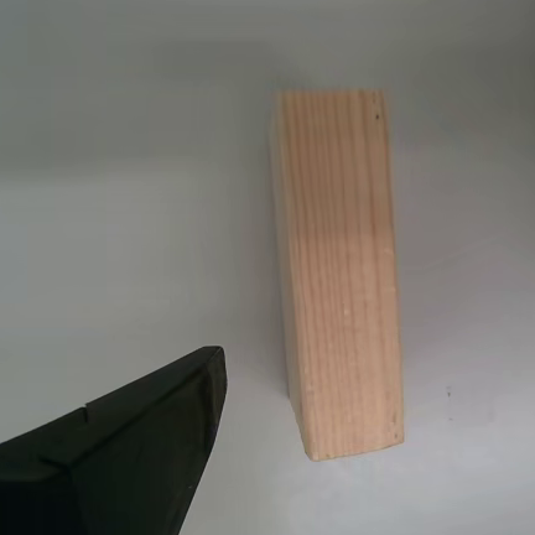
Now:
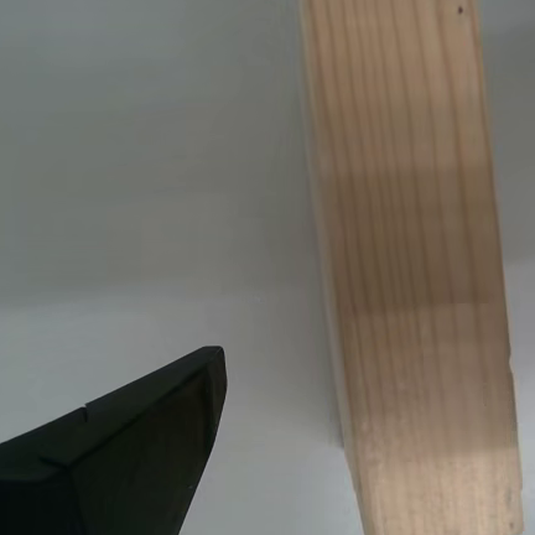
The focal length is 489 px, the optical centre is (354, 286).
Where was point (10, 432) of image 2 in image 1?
[36, 381]
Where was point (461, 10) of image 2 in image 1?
[377, 117]
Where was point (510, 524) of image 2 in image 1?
[395, 435]
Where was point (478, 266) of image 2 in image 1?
[381, 275]
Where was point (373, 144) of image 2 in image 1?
[320, 197]
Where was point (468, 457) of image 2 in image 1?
[370, 393]
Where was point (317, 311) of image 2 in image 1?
[275, 299]
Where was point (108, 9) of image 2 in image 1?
[129, 65]
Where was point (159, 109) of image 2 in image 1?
[164, 143]
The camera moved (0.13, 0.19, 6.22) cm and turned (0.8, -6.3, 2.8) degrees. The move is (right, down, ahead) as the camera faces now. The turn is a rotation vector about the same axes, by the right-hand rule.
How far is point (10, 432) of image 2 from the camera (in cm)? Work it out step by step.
Same point in image 1: (36, 381)
Lens distortion: too large to triangulate
Depth by eye ~ 15.7 cm
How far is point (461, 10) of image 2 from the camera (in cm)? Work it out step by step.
Same point in image 1: (377, 117)
Lens distortion: small
Corrected for the turn = (377, 117) rotated by (-0.8, 6.3, -2.8) degrees = (423, 121)
Shift in y = 121 - 10 = 111 px
Pixels from centre = 121 - 286 = -165 px
Depth = (focal length * move down - pixels from centre * move ahead) / shift = (489 * 0.19 - (-165) * 6.22) / 111 = (92.91 - (-1026.3)) / 111 = 1119.21 / 111 = 10.1 cm
